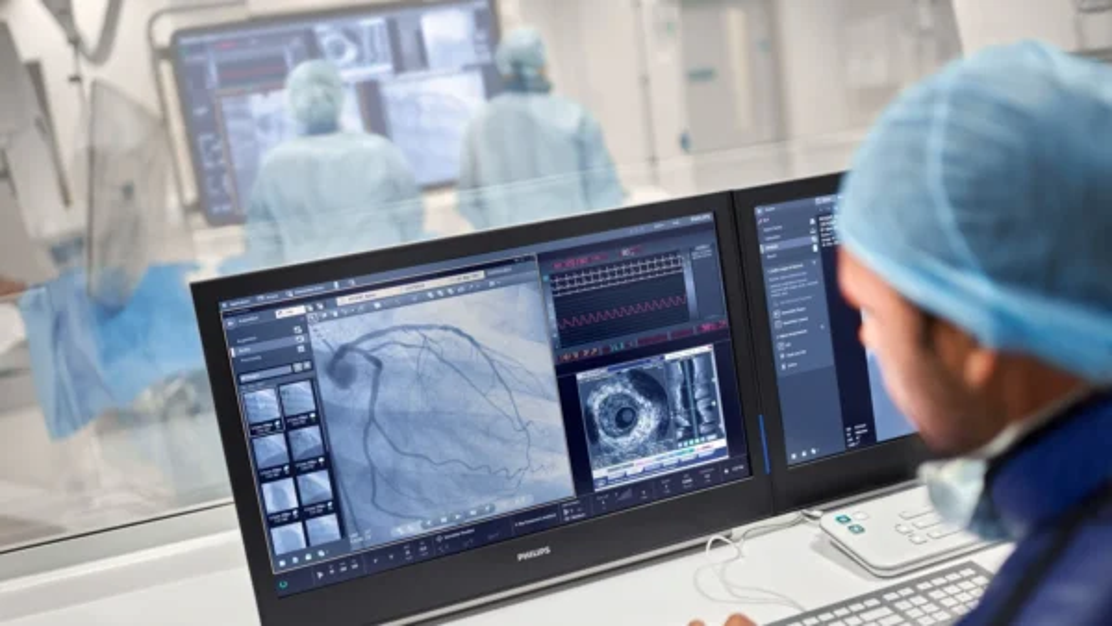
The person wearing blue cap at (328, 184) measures 53 cm across.
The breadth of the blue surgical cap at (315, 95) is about 18 cm.
